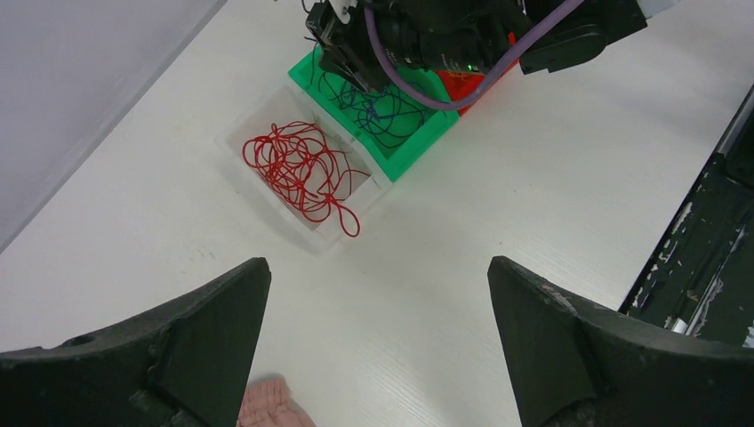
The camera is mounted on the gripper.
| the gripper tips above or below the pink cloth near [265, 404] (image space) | above |
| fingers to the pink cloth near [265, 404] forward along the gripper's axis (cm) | 2.8 |
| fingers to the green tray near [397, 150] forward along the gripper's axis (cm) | 27.4 |
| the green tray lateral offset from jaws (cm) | 2.0 to the right |
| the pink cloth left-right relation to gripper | left |
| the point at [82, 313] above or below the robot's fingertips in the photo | below |
